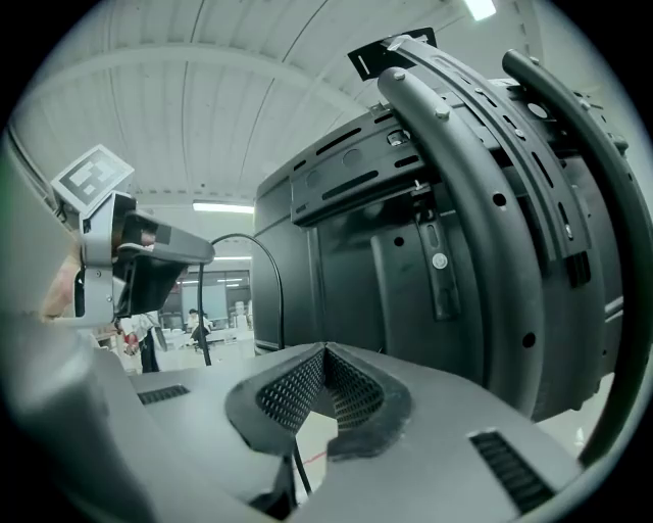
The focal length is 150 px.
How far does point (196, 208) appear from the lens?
1.638m

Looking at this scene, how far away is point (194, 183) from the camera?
5.375 feet

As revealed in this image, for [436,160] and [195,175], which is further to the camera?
[195,175]

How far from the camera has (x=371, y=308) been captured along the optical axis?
23.1cm

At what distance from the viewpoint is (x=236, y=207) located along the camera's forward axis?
1.926m

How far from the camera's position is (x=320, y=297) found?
290mm

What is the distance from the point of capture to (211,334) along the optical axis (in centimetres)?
401.0

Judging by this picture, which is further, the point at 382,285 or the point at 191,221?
the point at 191,221

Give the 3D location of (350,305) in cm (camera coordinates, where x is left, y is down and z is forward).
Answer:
(-4.0, 6.7, 25.3)

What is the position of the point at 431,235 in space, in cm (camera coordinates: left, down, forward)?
(-13.0, -3.8, 16.9)

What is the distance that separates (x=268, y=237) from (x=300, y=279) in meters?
0.178

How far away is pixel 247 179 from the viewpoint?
1.931m

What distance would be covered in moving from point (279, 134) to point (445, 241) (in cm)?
199.1

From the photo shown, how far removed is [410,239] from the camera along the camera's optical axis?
18.5 cm

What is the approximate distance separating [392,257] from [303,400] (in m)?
0.186

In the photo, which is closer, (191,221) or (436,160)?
(436,160)

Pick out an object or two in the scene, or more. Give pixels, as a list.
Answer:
- cable [301, 471]

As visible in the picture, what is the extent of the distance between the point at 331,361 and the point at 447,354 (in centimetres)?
15.4
